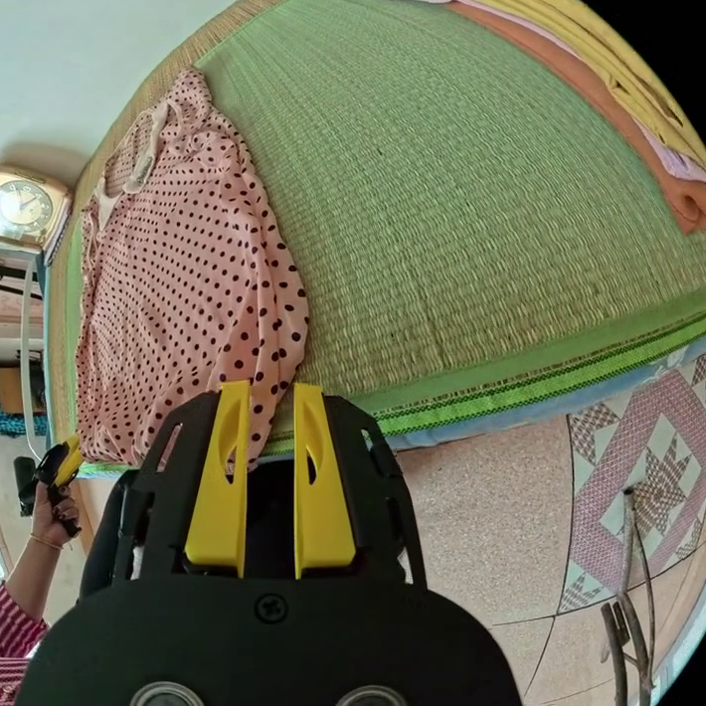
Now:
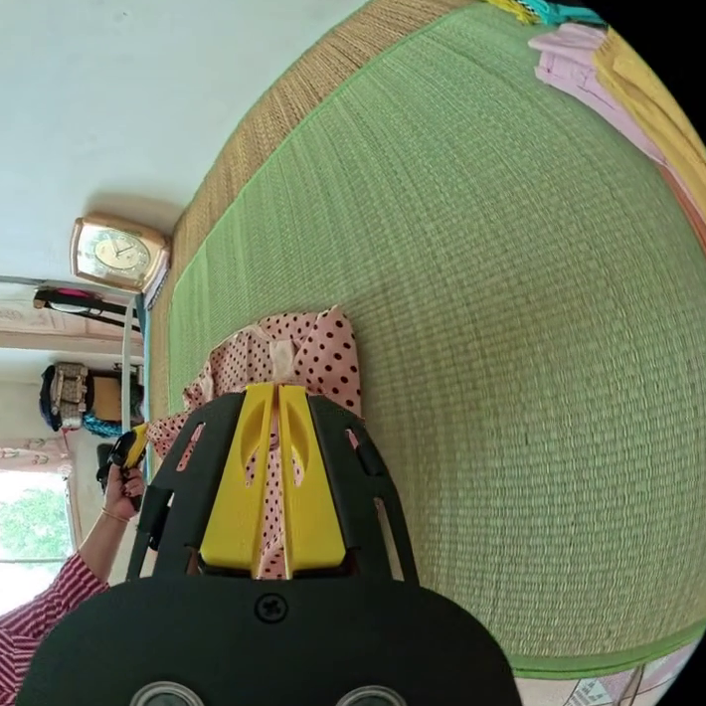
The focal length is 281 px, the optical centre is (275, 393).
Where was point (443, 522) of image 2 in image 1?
[326, 243]
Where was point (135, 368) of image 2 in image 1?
[36, 353]
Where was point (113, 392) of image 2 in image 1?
[15, 382]
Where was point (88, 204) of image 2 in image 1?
[0, 154]
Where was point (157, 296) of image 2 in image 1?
[56, 251]
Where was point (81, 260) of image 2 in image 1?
out of view
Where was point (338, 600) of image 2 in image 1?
on the gripper
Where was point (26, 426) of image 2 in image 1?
out of view
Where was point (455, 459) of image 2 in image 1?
[322, 190]
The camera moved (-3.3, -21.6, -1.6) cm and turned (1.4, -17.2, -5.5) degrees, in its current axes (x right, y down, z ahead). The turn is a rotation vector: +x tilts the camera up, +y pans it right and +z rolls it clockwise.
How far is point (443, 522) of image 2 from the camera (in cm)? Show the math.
Same point in image 1: (326, 243)
Lens distortion: too large to triangulate
Estimated depth: about 19.9 cm
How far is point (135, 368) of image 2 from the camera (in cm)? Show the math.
Same point in image 1: (36, 353)
Lens distortion: too large to triangulate
Estimated depth: about 241.0 cm
